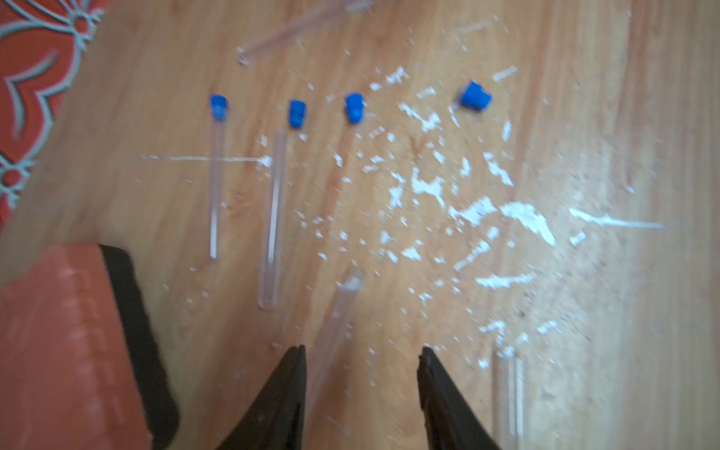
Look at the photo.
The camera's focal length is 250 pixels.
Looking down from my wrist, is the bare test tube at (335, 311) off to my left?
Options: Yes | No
Yes
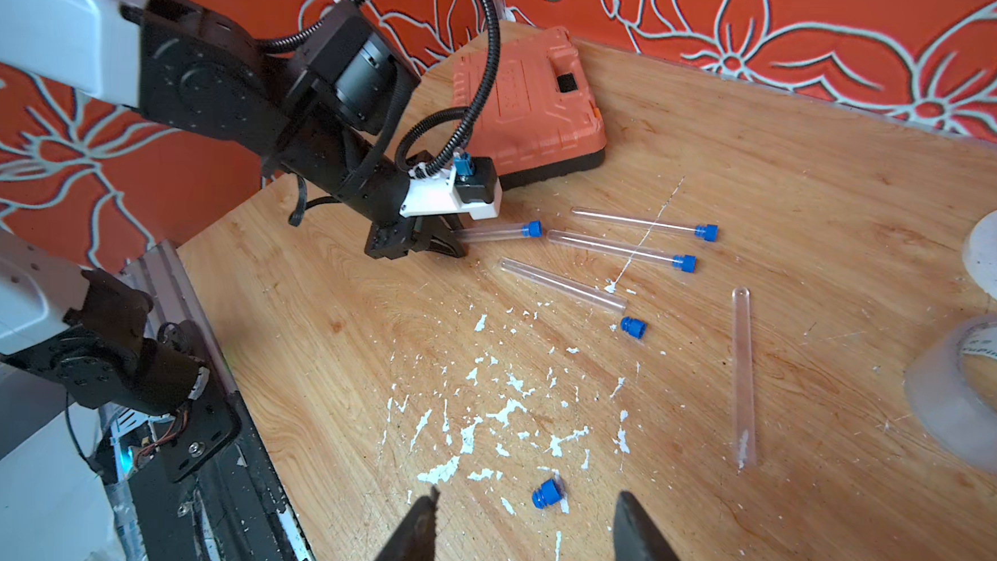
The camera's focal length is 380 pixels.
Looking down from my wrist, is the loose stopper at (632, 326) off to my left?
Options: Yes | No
No
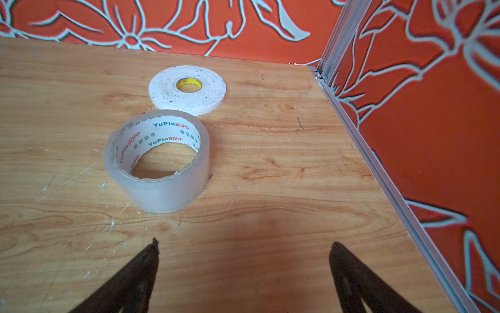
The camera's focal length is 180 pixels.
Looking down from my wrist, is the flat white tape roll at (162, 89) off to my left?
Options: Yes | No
Yes
